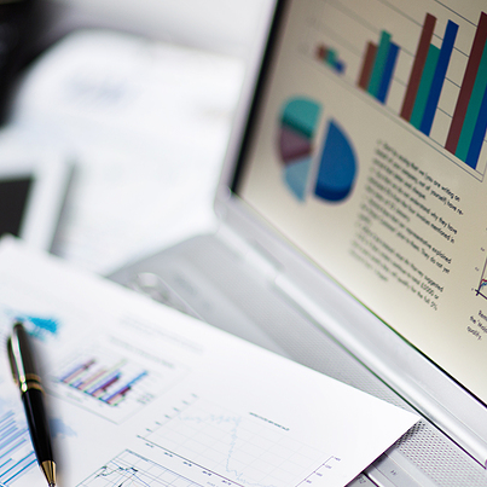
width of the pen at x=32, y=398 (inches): 0.5
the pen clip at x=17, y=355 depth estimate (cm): 82.4
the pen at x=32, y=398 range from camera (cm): 79.2
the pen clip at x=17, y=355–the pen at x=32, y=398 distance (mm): 42
